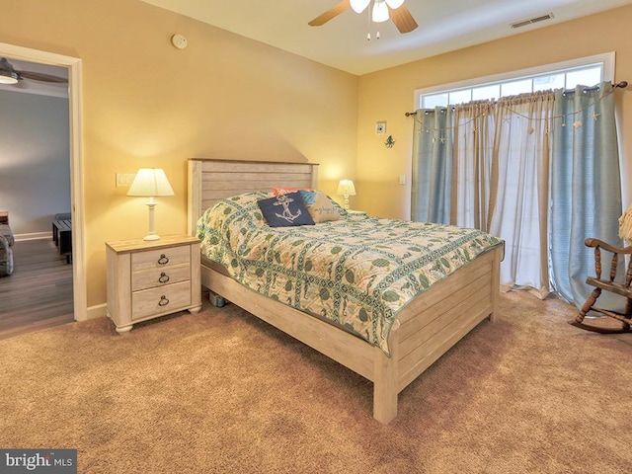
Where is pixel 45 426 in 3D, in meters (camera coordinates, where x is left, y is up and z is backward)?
(1.25, -0.87, -1.63)

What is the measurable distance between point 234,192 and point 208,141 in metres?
0.53

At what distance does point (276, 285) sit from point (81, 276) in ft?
5.47

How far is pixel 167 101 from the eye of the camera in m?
3.10

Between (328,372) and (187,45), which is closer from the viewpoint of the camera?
(328,372)

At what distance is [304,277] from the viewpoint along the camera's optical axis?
212 cm

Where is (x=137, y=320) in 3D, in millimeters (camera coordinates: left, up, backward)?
(1347, -631, -2670)

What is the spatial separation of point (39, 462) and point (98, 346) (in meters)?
1.06

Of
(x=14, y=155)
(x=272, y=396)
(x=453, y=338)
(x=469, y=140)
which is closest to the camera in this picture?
(x=272, y=396)

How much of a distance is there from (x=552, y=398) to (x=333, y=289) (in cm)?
131

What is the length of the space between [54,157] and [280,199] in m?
5.86

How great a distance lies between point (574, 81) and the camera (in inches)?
130

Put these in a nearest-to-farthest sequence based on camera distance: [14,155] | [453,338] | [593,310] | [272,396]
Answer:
1. [272,396]
2. [453,338]
3. [593,310]
4. [14,155]

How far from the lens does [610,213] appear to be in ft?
9.95

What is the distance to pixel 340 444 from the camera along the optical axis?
5.14ft

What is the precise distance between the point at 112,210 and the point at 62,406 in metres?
1.59

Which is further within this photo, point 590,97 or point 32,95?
point 32,95

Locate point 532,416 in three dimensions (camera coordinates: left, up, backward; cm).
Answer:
(-108, -89, -175)

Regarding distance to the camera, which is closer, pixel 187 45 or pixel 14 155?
pixel 187 45

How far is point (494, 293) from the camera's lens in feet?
9.29

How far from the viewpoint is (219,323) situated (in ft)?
9.27

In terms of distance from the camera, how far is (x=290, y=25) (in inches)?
130

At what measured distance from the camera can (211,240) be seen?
3.05m
